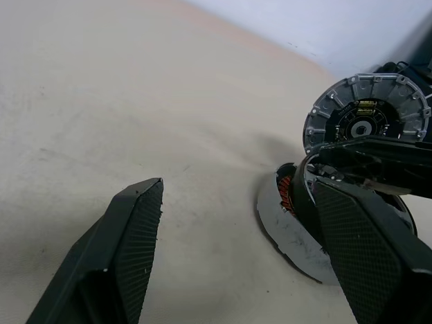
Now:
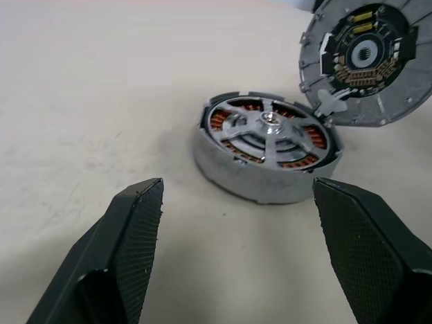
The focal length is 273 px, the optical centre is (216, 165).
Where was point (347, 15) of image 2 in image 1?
moved
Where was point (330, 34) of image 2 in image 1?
moved
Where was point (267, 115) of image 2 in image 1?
moved
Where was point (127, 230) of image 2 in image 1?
on the gripper
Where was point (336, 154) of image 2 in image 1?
hidden
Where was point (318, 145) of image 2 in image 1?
hidden
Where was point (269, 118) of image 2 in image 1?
moved
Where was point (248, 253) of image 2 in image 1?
out of view
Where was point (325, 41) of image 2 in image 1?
moved
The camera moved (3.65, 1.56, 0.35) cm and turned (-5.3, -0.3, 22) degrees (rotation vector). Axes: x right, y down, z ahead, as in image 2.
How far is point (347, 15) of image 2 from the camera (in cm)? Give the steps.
Match in image 1: it moved, so can't triangulate
Depth by eye ≈ 16.7 cm
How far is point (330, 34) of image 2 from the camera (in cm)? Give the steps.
Match in image 1: it moved, so can't triangulate
Depth by eye ≈ 17.8 cm
